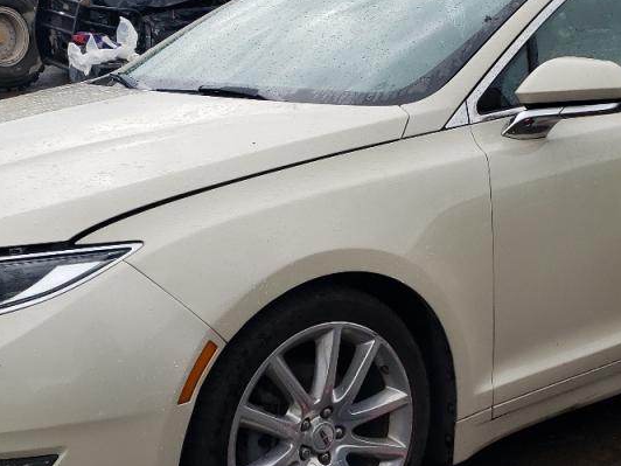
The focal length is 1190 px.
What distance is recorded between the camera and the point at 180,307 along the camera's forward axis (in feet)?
8.69

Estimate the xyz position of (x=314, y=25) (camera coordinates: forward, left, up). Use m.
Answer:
(3.86, -0.01, 0.66)

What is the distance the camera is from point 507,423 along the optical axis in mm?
3362

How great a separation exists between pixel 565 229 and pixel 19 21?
12698mm

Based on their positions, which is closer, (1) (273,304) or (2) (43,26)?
(1) (273,304)

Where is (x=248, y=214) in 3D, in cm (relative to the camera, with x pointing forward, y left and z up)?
(281, 15, 4)

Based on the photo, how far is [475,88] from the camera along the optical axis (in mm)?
3297

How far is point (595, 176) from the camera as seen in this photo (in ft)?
11.2

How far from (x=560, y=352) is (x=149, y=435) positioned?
1.34 meters

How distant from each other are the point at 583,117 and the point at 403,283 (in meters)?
0.78

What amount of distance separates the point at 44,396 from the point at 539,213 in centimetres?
147

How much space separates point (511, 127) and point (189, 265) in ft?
3.53

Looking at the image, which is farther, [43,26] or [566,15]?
[43,26]

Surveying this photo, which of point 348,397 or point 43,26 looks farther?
point 43,26

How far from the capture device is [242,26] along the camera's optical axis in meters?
4.18

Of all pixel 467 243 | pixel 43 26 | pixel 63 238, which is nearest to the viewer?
pixel 63 238

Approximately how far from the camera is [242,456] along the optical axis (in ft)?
9.52

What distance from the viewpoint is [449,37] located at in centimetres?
345

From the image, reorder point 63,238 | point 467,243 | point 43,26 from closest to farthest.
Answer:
1. point 63,238
2. point 467,243
3. point 43,26

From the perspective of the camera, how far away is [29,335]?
2.55 meters

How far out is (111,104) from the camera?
366 centimetres

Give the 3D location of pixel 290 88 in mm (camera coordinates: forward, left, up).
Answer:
(3488, 58, 419)

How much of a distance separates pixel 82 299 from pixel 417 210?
924mm
